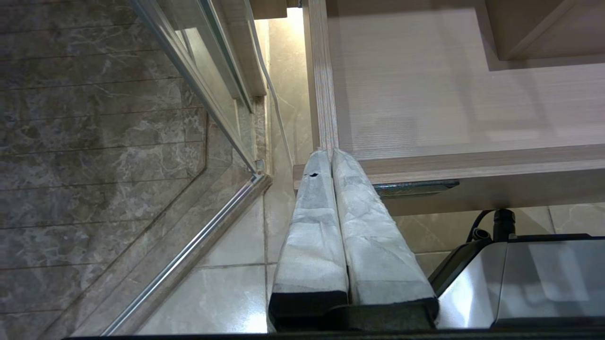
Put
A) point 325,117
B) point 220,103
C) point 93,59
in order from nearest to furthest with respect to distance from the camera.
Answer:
point 325,117, point 220,103, point 93,59

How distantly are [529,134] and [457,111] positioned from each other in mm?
97

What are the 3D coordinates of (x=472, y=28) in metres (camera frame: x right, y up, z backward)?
(0.245, 0.202, -0.416)

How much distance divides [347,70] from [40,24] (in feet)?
2.382

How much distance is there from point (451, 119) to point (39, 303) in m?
0.725

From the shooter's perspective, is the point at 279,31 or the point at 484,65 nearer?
the point at 484,65

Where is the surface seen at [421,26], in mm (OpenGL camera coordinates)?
(173, 205, -418)

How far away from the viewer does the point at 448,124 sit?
1.267 feet

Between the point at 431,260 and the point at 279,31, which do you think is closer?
the point at 431,260

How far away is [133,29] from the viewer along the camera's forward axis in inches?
26.46

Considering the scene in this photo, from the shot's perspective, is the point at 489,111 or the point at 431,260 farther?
the point at 431,260

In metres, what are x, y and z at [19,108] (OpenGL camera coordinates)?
(-0.572, 0.134, -0.634)

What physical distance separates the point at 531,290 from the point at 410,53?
12.96 inches

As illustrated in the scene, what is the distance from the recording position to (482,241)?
382 mm

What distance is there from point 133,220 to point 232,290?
8.76 inches

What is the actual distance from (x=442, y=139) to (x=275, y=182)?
330 mm

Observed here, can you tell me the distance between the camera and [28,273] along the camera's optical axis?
54.8cm

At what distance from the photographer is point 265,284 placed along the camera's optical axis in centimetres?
55.7

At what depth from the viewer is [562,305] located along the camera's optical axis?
13.65 inches

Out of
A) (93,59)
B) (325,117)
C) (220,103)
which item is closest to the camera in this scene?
(325,117)

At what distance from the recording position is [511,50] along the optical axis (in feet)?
1.267

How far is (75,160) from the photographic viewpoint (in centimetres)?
59.9

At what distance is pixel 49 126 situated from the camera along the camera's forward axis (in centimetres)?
62.2
